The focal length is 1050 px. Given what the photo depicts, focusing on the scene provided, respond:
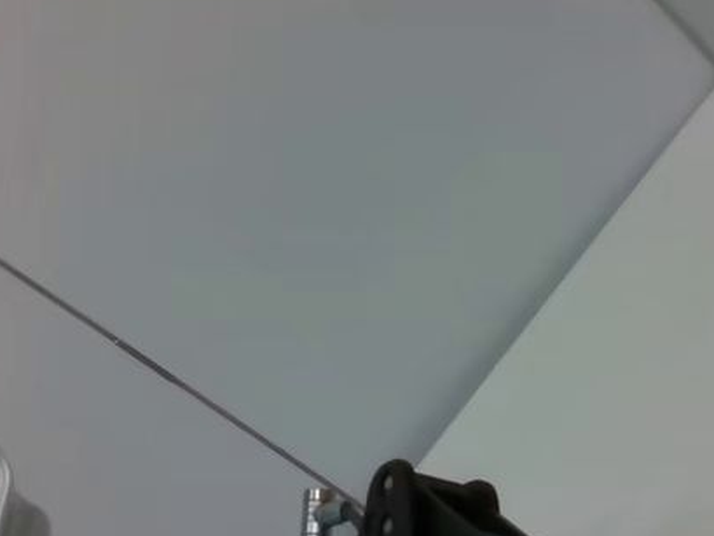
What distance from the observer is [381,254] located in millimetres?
688

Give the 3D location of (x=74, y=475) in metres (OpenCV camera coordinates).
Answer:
(-0.172, 0.127, 0.656)

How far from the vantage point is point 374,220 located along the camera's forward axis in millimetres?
683

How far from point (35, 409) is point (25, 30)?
21.8cm

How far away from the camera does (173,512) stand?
68.0 centimetres

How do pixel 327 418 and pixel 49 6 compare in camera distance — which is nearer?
pixel 49 6

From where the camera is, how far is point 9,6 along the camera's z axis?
593 mm

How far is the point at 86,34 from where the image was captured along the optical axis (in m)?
0.61

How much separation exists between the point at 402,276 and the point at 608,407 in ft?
0.56

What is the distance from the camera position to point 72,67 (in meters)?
0.61

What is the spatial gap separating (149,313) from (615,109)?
1.109 ft

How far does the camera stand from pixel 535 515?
1.907 feet

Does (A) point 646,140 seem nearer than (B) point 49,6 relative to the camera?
No

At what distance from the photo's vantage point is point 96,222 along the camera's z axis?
629 millimetres

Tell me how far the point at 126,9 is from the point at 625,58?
327mm

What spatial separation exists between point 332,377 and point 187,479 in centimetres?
11.2

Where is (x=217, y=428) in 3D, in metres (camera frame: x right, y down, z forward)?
(-0.089, 0.103, 0.678)

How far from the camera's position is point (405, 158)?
0.68 m

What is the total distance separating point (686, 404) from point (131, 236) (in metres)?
0.33

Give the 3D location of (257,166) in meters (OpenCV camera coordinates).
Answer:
(-0.061, -0.062, 0.652)
